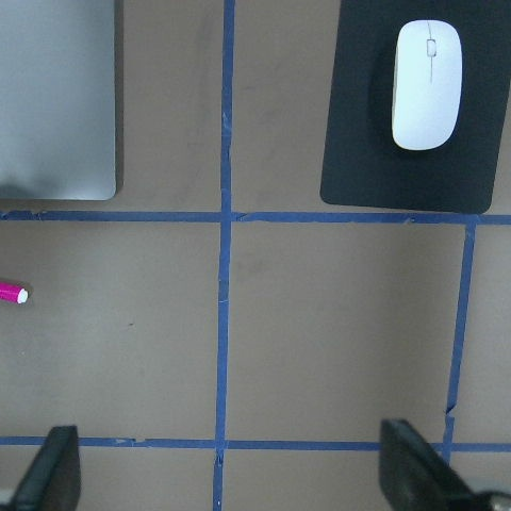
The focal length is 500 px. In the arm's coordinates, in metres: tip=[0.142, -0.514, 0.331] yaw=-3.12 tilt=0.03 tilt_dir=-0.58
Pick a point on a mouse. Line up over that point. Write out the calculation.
Mouse: pixel (427, 69)
Where the gripper would land: (209, 281)
Offset right in the image ≈ 0.194 m
Offset up in the image ≈ 0.190 m
Image right, in the arm's axes = (cos(yaw), sin(yaw)) = (cos(-3.12), sin(-3.12)) = (-1.000, -0.022)
Image up, in the arm's axes = (-sin(yaw), cos(yaw)) = (0.022, -1.000)
Move = offset right · image right + offset up · image up = 0.194 · (-1.000, -0.022) + 0.190 · (0.022, -1.000) = (-0.190, -0.194) m
Target = tip + move = (0.142, -0.514) + (-0.190, -0.194) = (-0.048, -0.708) m
Length of the move = √((-0.190)² + (-0.194)²) = 0.272 m
Already lined up (within 0.02 m)? 0.272 ≥ 0.02, so no
